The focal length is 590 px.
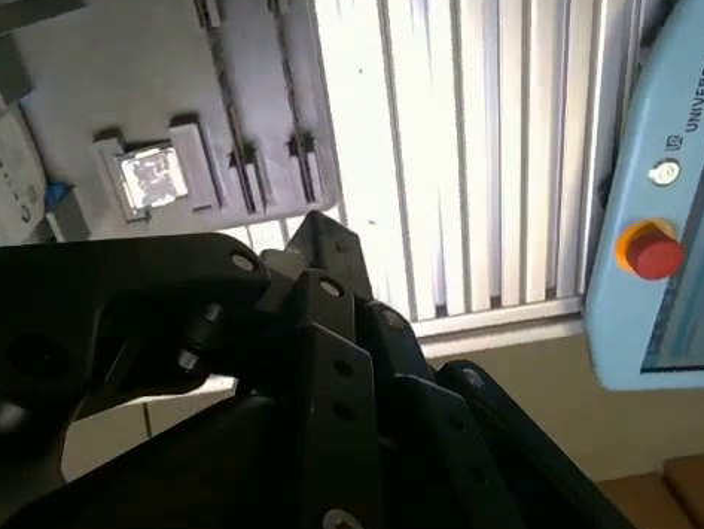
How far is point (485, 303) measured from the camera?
0.435 meters

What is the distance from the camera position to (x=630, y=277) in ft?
1.298

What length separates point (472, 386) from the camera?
112 millimetres

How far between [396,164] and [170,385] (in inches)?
11.56

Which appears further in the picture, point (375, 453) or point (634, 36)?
point (634, 36)

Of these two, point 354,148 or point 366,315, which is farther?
point 354,148

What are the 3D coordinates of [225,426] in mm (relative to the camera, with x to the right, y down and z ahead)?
(-17, 22, 78)

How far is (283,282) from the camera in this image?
0.122m

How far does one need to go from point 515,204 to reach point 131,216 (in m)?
0.248

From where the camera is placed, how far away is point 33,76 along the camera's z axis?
0.317 metres

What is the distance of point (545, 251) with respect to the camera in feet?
1.369

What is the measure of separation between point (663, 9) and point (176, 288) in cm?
35.5

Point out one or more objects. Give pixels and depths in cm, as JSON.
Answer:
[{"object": "pale blue control pendant", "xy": [701, 161], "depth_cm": 36.0}]

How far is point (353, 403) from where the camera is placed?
8.5 centimetres

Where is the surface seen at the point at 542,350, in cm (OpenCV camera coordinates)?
(16.1, 7.3, 51.3)

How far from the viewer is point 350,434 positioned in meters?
0.079

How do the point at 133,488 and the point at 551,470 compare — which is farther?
the point at 551,470

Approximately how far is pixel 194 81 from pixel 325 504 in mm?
306
